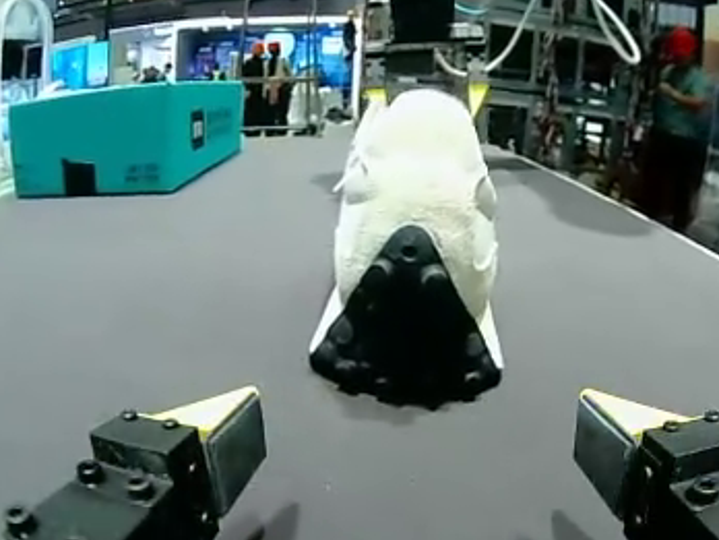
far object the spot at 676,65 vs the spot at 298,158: The spot at 676,65.
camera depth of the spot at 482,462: 151 mm.
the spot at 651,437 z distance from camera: 61 mm.
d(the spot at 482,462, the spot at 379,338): 64 mm.
